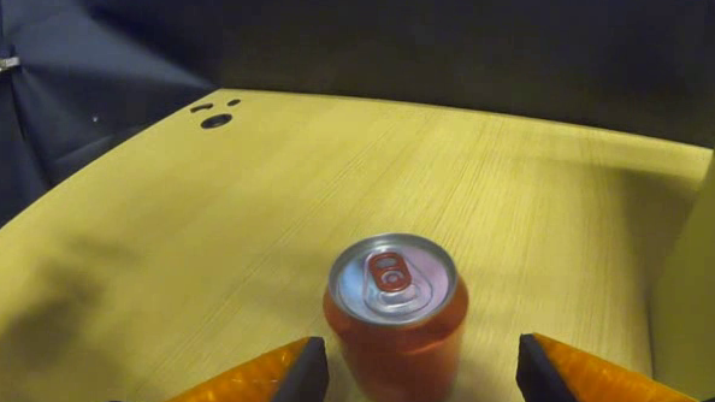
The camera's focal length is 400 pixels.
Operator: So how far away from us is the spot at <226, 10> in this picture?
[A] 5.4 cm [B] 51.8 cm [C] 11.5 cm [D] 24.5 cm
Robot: B
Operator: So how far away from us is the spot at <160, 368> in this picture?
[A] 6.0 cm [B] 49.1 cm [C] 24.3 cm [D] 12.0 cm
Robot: C
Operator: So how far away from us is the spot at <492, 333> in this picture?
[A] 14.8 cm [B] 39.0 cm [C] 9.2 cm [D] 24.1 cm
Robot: D
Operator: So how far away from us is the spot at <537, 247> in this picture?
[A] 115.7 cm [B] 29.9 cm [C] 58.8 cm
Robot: B
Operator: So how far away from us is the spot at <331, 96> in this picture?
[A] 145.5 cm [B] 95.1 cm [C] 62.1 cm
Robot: C
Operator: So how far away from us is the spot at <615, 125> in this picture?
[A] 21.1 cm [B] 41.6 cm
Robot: B
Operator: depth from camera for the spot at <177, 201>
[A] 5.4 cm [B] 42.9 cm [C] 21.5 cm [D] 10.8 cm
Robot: B
